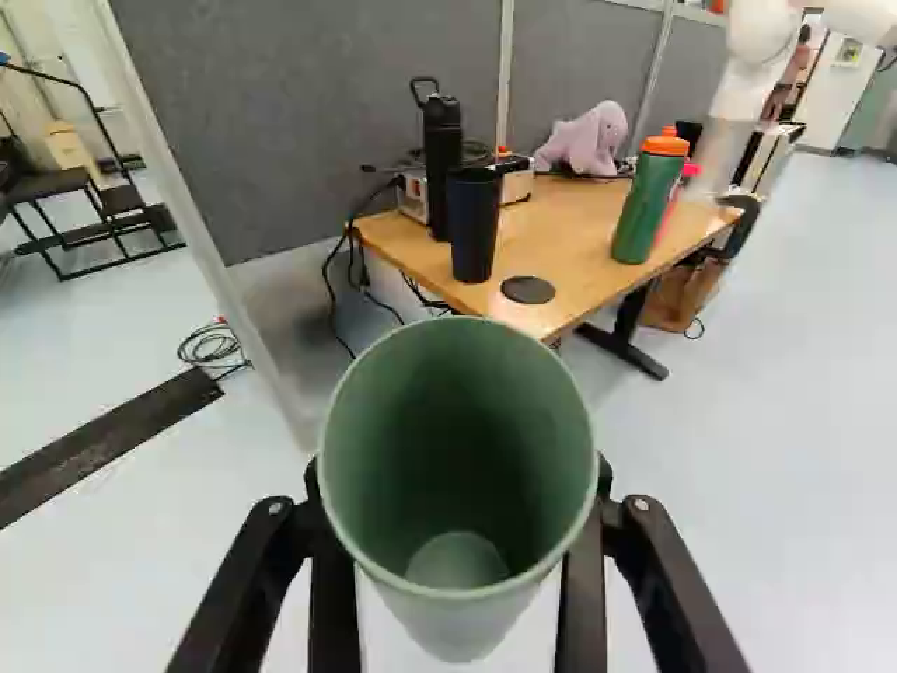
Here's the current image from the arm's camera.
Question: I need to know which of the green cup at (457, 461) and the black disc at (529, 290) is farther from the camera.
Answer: My answer is the black disc.

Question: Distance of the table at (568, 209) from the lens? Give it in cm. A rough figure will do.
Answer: Estimated at 86 centimetres.

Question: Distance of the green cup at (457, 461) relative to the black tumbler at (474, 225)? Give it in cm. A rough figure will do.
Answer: ~41 centimetres

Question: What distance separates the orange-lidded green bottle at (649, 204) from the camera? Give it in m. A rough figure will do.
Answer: I'd say 0.56 metres.

